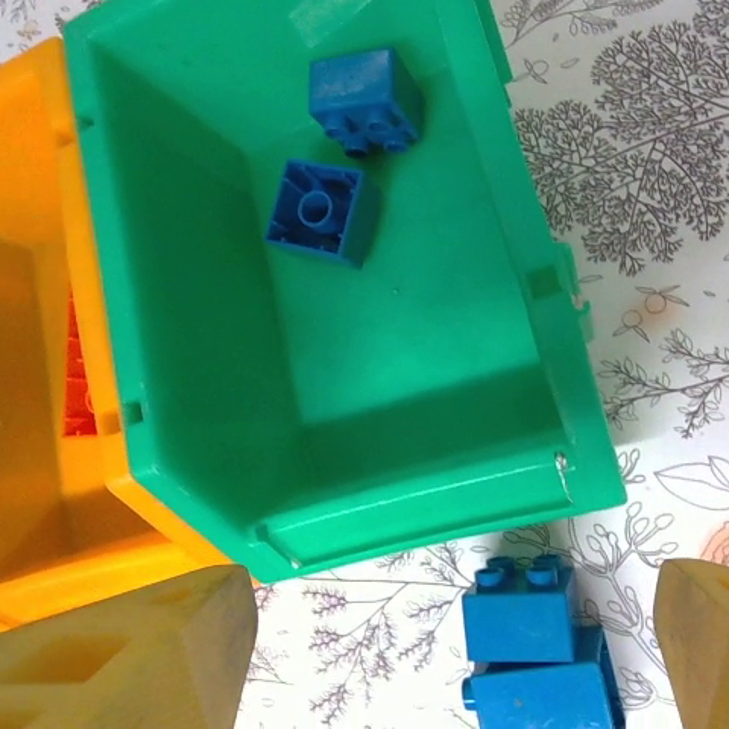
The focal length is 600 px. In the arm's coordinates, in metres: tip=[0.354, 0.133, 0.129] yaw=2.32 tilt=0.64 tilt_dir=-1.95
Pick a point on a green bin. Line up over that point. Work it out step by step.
Green bin: pixel (413, 395)
Going straight down, the gripper lands at: (538, 523)
Error right in the picture ~ -0.048 m
Error up in the picture ~ 0.041 m
Picture right, in the arm's axes = (cos(yaw), sin(yaw)) = (cos(2.32), sin(2.32)) = (-0.681, 0.732)
Picture up, in the arm's axes = (-sin(yaw), cos(yaw)) = (-0.732, -0.681)
Move = error right * picture right + error up * picture up = -0.048 * (-0.681, 0.732) + 0.041 * (-0.732, -0.681) = (0.003, -0.063) m
Target = tip + move = (0.354, 0.133) + (0.003, -0.063) = (0.357, 0.070) m
Length of the move = sqrt(0.003**2 + (-0.063)**2) = 0.063 m
Lined up to begin with (within 0.02 m)? 0.063 >= 0.02, so no
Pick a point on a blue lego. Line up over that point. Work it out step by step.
Blue lego: pixel (523, 631)
Going straight down, the gripper lands at: (538, 523)
Error right in the picture ~ -0.007 m
Error up in the picture ~ -0.031 m
Picture right, in the arm's axes = (cos(yaw), sin(yaw)) = (cos(2.32), sin(2.32)) = (-0.681, 0.732)
Picture up, in the arm's axes = (-sin(yaw), cos(yaw)) = (-0.732, -0.681)
Move = error right * picture right + error up * picture up = -0.007 * (-0.681, 0.732) + (-0.031) * (-0.732, -0.681) = (0.027, 0.016) m
Target = tip + move = (0.354, 0.133) + (0.027, 0.016) = (0.381, 0.149) m
Length of the move = sqrt(0.027**2 + 0.016**2) = 0.031 m
Lined up to begin with (within 0.02 m)? 0.031 >= 0.02, so no
